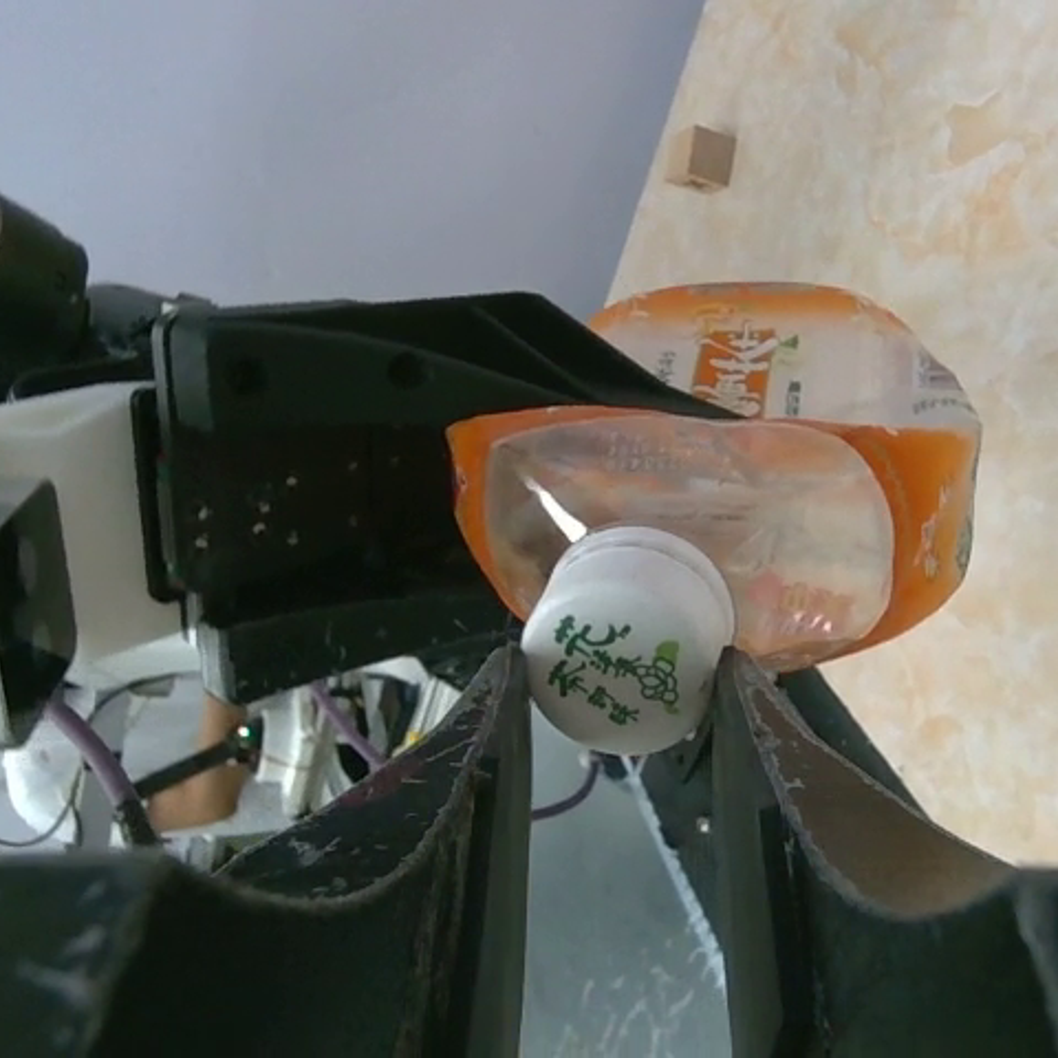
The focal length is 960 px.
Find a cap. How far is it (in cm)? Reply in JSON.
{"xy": [627, 638], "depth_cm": 13.7}
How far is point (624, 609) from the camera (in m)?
0.137
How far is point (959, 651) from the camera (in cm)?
38.3
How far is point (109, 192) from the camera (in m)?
0.644
